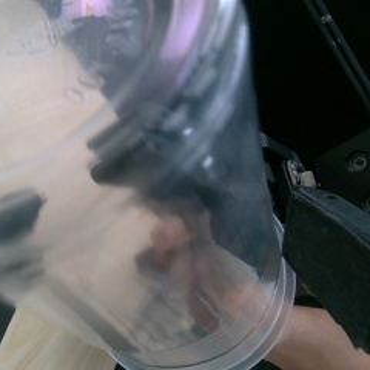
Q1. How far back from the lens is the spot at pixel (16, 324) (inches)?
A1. 7

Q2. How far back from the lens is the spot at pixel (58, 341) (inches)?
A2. 8

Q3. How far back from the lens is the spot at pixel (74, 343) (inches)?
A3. 9

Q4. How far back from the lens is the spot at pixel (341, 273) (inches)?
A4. 3

